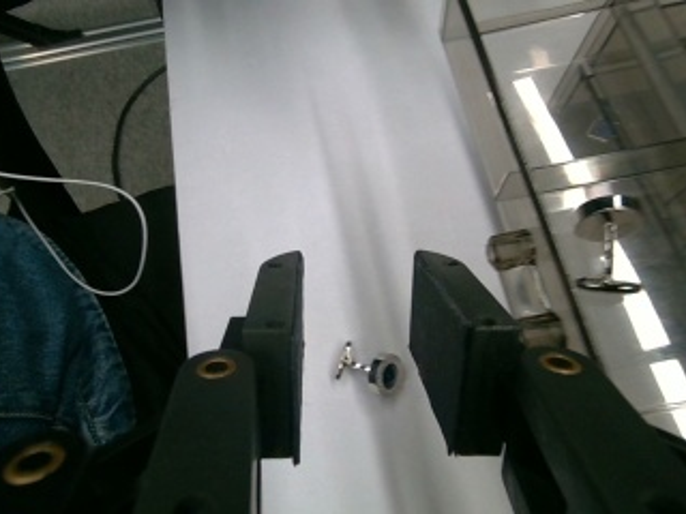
> Measure how far the cufflink near (371, 371) and the surface at (101, 116) are from each other. Measure in millimetres.
Looks like 1159 millimeters.
> Which one is closer up, the surface at (144, 245) or the surface at (61, 324)?
The surface at (61, 324) is nearer the lens.
> Between the cufflink near (371, 371) and the surface at (391, 71), which is at greater depth?
The surface at (391, 71), I'd say.
> Which one is deeper in the image, the surface at (286, 26) or the surface at (211, 236)?
The surface at (286, 26), I'd say.
> Straight-line distance, the surface at (211, 236) to the surface at (144, 245)? Measure in millimetres.
About 110 millimeters, straight-line.
> Estimate the distance between the camera and the surface at (547, 401). Measure in millimetres.
62 millimeters from the camera.
> Compute the depth of the surface at (101, 116) in camera coordinates. Measure in millimetres.
Around 1103 millimeters.
